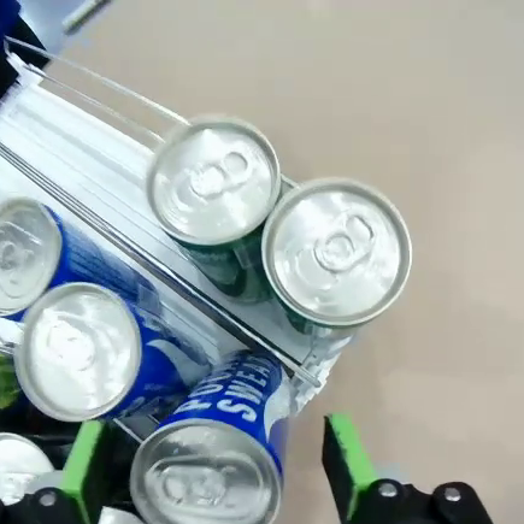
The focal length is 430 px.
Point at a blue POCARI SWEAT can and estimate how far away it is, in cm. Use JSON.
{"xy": [94, 355], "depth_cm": 15.3}
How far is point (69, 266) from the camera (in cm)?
16.7
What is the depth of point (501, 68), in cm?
28.7
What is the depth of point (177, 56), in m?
0.338
